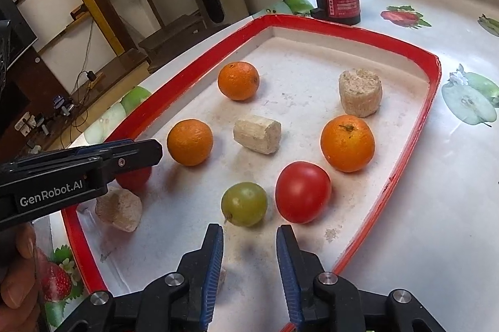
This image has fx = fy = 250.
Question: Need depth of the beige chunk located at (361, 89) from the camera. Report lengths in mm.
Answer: 154

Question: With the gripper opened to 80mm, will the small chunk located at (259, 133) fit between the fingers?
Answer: Yes

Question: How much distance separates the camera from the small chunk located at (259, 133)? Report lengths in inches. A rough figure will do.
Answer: 6

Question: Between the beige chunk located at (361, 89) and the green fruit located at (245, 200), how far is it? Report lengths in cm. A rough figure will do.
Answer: 11

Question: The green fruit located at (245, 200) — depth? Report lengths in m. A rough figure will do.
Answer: 0.14

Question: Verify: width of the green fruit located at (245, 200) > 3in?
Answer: No

